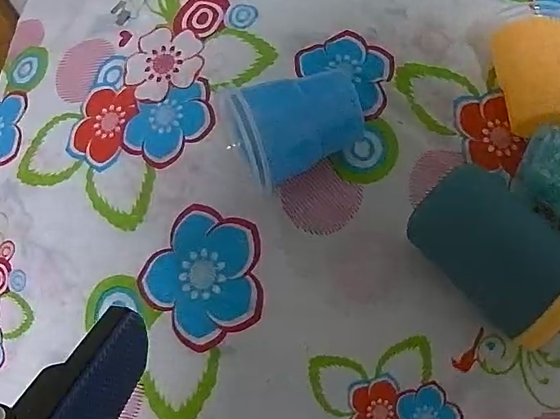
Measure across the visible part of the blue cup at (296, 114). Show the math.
Physical span ≈ 5.8 cm
Edge pixels: (287, 77), (310, 168)
Apparent span = √((310 - 287)² + (168 - 77)²) = 94 px
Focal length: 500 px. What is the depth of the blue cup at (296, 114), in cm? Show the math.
Depth = focal length × physical span / apparent span = 500 × 5.8 / 94 = 30.9 cm
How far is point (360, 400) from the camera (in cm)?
28.1
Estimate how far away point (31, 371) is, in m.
0.280
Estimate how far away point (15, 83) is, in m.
0.378
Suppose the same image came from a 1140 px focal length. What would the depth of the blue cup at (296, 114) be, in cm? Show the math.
Depth = focal length × physical span / apparent span = 1140 × 5.8 / 94 = 70.3 cm
